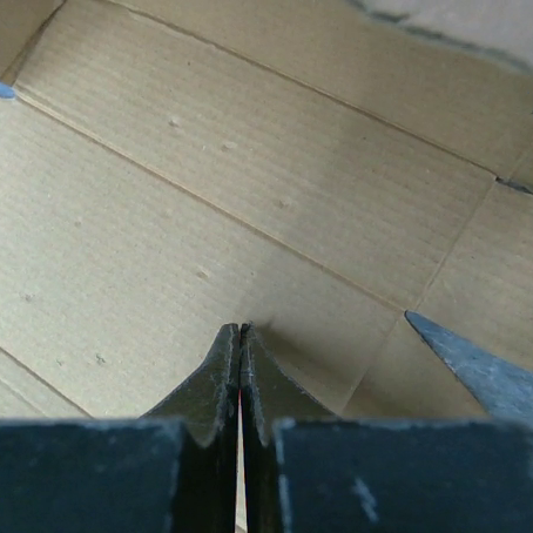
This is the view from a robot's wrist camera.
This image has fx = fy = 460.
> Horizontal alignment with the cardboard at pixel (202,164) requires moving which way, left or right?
left
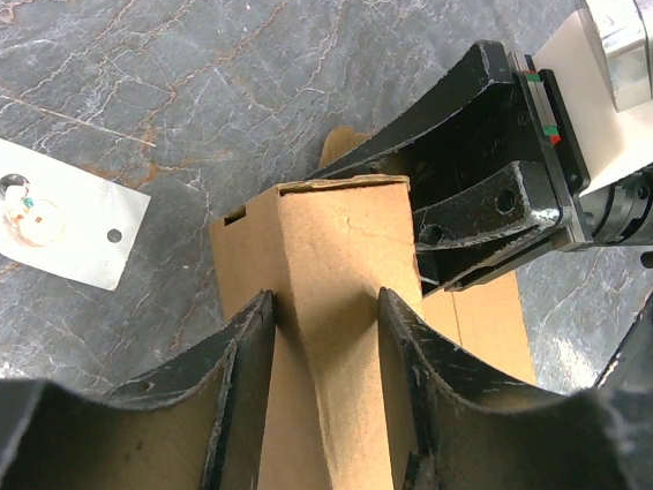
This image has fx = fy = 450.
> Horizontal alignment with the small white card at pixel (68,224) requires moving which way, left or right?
left
